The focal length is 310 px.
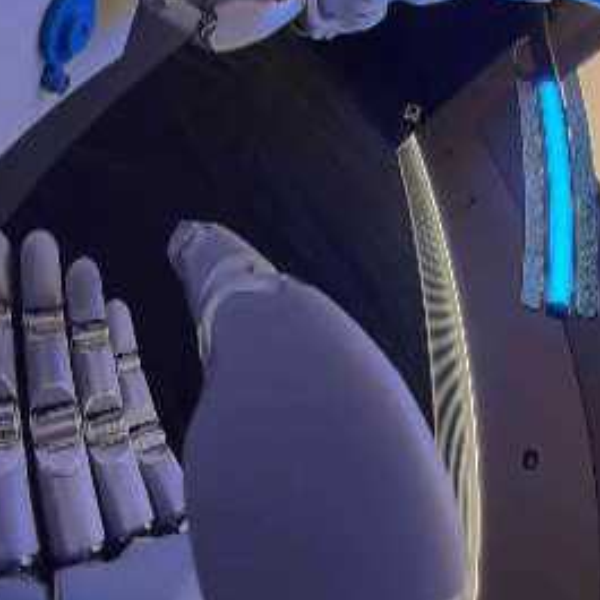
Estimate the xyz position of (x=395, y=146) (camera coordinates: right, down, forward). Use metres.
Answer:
(1.131, -1.395, 3.374)

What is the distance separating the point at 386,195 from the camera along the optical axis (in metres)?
2.49

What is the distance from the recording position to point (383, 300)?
71.70 inches

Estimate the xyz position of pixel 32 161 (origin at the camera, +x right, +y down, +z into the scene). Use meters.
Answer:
(-0.274, -0.135, 0.232)

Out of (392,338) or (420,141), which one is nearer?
(392,338)

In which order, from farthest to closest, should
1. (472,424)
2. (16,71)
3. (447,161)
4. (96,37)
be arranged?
(447,161) → (472,424) → (96,37) → (16,71)

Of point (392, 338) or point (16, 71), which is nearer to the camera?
point (16, 71)

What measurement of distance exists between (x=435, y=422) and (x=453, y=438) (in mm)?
165

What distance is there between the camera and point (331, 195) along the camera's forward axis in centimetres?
173.6

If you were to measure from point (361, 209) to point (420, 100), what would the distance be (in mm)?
1734

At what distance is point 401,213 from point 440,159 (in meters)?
0.61

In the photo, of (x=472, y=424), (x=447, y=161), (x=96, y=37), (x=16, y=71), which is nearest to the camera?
(x=16, y=71)

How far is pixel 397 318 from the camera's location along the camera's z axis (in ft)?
6.24

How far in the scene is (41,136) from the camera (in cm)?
23.0

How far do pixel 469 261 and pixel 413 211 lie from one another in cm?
86.4

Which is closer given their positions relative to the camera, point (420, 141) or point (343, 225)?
point (343, 225)

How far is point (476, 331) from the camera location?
6.135 ft

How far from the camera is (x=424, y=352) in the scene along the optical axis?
2.12 meters

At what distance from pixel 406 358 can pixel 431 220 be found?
120.9cm

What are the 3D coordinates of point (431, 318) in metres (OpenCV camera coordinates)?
(0.994, 0.085, 2.252)

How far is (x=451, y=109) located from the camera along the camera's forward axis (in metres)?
2.72

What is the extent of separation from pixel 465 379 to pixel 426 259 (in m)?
0.94

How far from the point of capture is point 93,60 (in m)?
0.24
